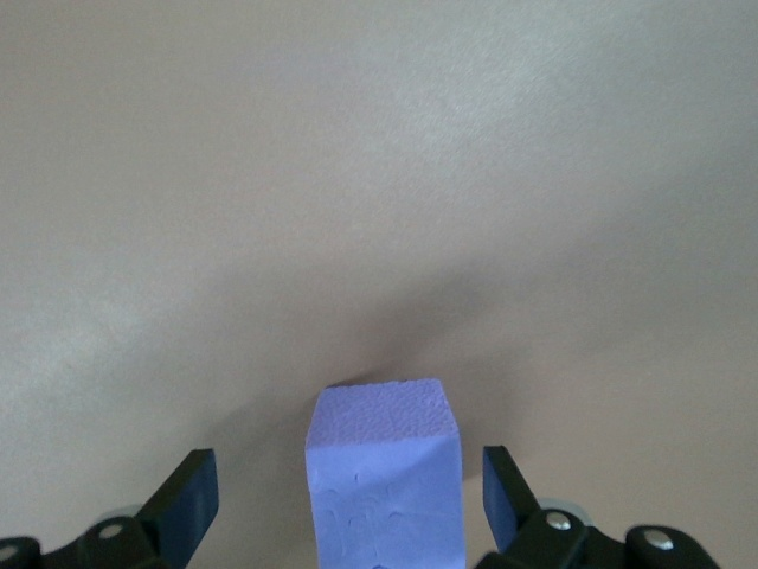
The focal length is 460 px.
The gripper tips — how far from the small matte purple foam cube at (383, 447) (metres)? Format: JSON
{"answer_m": 0.011}

